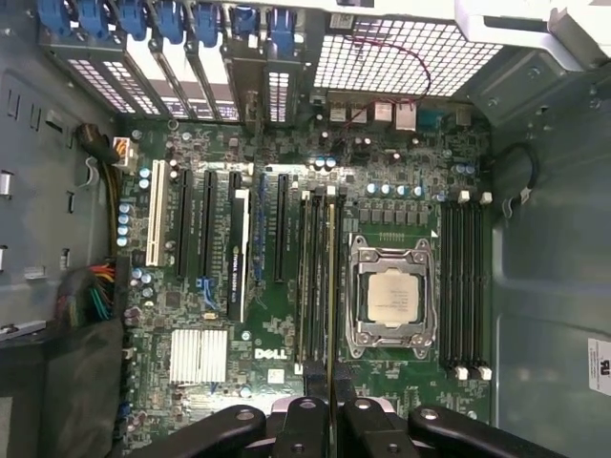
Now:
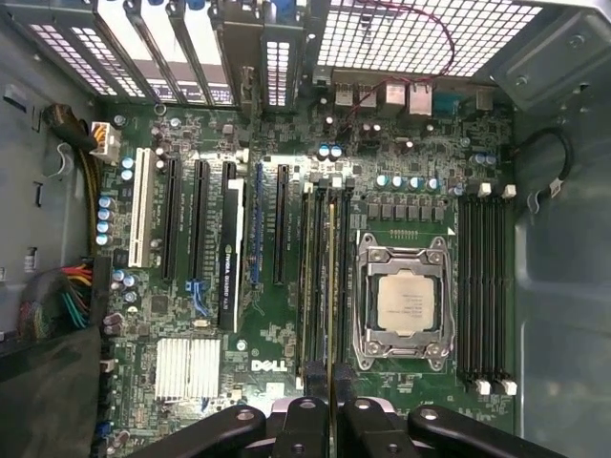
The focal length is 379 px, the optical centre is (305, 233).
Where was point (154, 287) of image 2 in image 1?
[168, 284]
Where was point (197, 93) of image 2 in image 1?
[206, 109]
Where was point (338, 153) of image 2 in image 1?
[332, 163]
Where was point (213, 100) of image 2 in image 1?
[220, 116]
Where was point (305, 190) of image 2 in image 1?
[303, 197]
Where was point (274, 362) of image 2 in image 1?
[275, 350]
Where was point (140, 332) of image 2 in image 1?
[156, 324]
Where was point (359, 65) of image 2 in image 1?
[350, 87]
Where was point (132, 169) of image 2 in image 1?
[148, 178]
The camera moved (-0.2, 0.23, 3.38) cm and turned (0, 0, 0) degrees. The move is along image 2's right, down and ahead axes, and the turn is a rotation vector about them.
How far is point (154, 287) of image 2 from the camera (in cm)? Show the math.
Match in image 1: (168, 284)
Lens distortion: small
Corrected for the turn = (168, 284) rotated by (0, 0, 0) degrees = (168, 284)
Shift in x = 168 - 154 = 14 px
Pixels from centre = 168 - 305 = -137 px
Depth = (focal length × move right - pixels from centre × move ahead) / shift = (379 × (-0.2) - (-137) × 3.38) / 14 = (-75.8 - (-463.06)) / 14 = 387.26 / 14 = 27.7 cm
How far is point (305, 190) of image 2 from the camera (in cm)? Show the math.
Match in image 1: (303, 197)
Lens distortion: small
Corrected for the turn = (303, 197) rotated by (0, 0, 0) degrees = (303, 197)
Shift in y = 197 - 190 = 7 px, too small to triangulate
Depth by eye ≈ 27.4 cm
